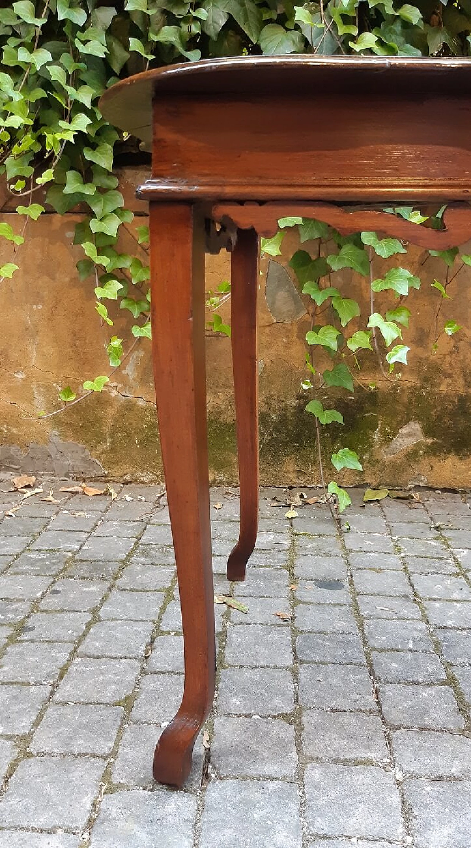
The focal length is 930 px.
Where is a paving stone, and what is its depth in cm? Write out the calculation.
Position in the image: (352, 801)
Endpoints: (306, 789), (400, 815)
Size in the image = √((400 - 306)² + (815 - 789)²) = 98 px
Actual size ≈ 9.8 cm
Distance = focal length · actual size / size in the image = 930 · 9.8 / 98 = 93.0 cm
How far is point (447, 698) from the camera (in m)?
1.117
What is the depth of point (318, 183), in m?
0.855
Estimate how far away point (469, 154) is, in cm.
84.3
